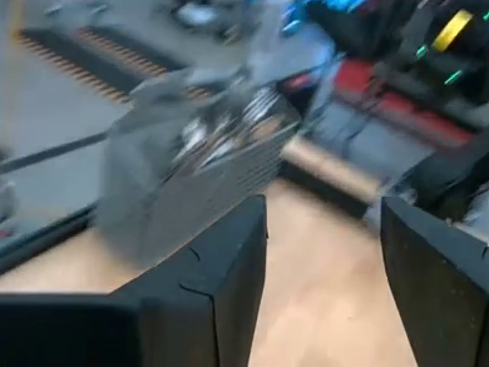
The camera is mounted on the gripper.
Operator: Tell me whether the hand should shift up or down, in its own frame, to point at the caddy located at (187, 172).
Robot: down
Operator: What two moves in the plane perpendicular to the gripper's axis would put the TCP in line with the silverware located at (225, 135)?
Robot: left: 0.094m, then down: 0.109m
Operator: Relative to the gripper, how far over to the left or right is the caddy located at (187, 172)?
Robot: left: 0.125m
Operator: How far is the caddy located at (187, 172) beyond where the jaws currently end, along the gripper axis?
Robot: roughly 0.317m
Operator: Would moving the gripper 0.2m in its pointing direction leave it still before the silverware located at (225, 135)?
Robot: yes
